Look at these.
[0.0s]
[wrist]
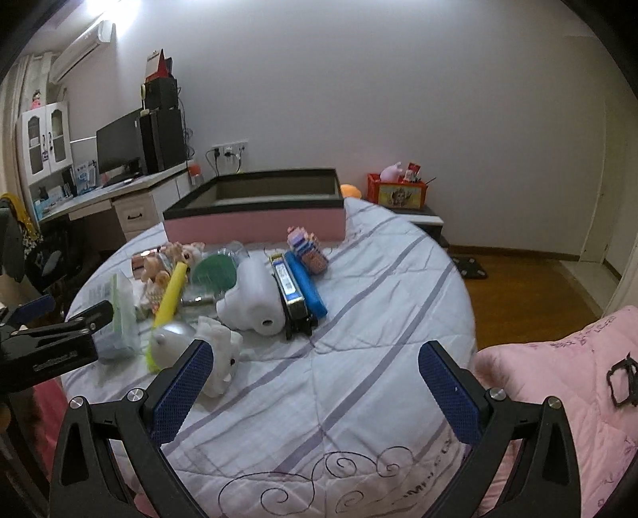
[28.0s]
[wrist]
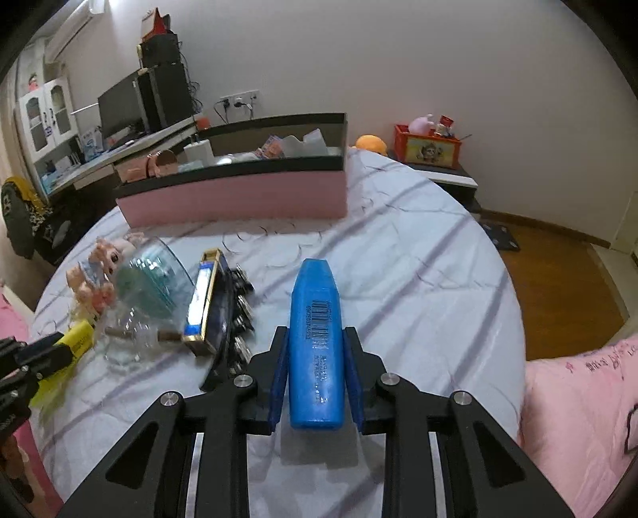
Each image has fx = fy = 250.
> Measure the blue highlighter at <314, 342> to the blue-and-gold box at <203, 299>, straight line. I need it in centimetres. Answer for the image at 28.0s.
7.6 cm.
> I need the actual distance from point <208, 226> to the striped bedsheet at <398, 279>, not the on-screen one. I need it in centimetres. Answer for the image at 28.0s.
18.2 cm.
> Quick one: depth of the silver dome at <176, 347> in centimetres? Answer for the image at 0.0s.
13.9 cm.
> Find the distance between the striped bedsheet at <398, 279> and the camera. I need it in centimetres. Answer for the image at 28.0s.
15.7 cm.
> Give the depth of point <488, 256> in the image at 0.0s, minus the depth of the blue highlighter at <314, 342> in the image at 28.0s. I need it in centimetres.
150.3 cm.
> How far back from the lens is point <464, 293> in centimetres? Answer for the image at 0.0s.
23.3 cm.
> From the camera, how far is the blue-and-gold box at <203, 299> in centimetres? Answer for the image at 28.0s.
13.9 cm.
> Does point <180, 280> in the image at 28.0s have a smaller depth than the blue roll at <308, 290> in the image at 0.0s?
Yes.
